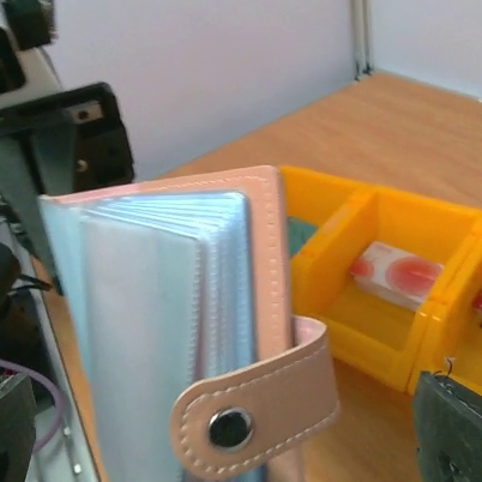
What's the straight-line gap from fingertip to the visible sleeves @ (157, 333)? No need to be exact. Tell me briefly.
roughly 4 cm
